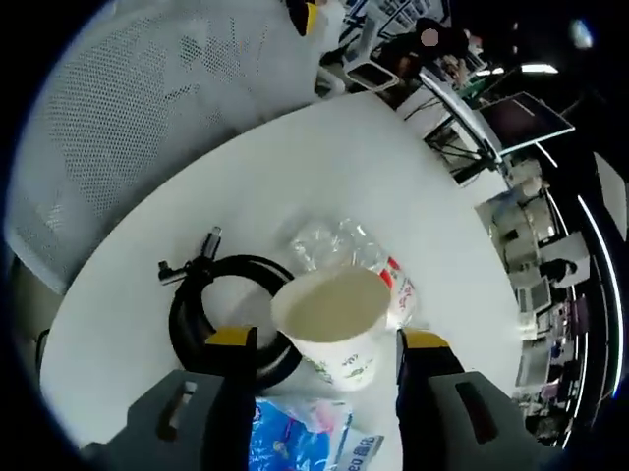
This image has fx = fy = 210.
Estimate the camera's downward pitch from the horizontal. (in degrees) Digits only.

57

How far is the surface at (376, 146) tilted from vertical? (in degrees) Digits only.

90

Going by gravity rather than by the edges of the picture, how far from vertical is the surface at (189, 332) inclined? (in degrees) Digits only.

80

